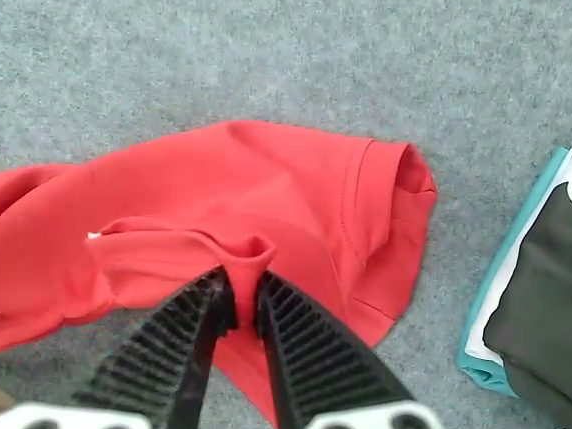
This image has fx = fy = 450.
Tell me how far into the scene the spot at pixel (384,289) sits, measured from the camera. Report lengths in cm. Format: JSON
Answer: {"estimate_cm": 27.0}
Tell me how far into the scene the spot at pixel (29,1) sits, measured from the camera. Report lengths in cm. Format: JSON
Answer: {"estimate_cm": 27.7}
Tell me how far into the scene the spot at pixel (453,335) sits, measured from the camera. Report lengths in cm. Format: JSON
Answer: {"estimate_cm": 28.8}
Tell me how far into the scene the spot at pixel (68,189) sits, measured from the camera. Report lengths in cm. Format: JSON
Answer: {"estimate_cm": 22.5}
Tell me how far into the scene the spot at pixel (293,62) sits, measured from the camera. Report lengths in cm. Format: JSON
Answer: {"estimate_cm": 28.0}
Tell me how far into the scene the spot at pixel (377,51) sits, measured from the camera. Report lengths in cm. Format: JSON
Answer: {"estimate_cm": 28.0}
